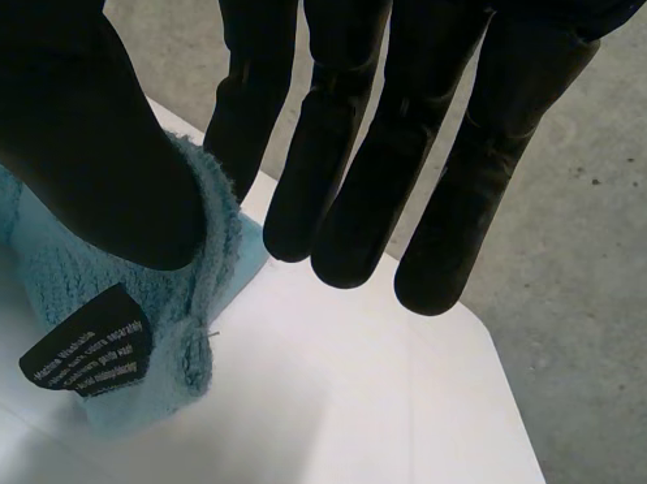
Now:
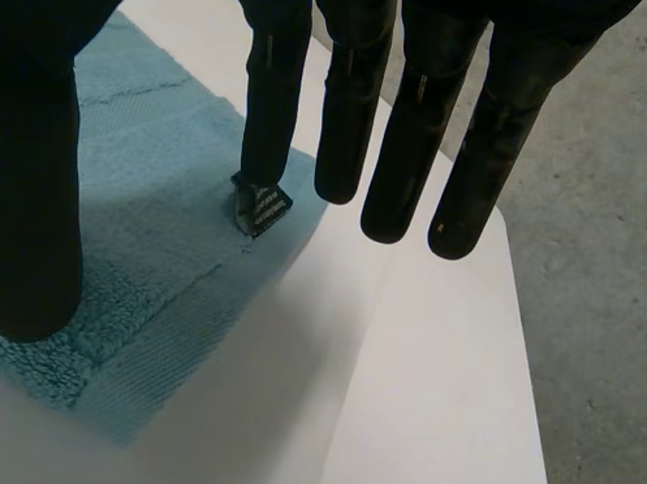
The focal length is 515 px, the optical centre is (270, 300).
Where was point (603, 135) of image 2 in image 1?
[560, 248]
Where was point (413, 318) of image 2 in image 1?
[448, 480]
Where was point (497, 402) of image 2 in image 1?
out of view
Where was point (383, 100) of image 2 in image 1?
hidden
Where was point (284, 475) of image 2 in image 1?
out of view
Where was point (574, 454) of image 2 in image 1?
out of view
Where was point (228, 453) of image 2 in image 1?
out of view
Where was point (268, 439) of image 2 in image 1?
out of view
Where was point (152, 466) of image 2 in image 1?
out of view
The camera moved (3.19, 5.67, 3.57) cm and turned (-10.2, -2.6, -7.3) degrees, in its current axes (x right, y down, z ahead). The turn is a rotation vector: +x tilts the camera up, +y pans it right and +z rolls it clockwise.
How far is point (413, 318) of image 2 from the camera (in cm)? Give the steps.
In image 1: (448, 480)
Lens distortion: small
With the camera's turn undone = (448, 480) rotated by (10.2, 2.6, 7.3) degrees = (447, 406)
Parallax in y = 406 − 318 = 88 px
Pixels from centre = 406 − 300 = 106 px
Depth = (focal length × move down − pixels from centre × move ahead) / parallax = (515 × 5.67 − 106 × 3.57) / 88 = (2920.05 − 378.42) / 88 = 2541.63 / 88 = 28.9 cm
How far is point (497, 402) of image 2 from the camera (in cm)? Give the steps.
In image 1: out of view, so can't triangulate
Depth by eye ≈ 28.8 cm
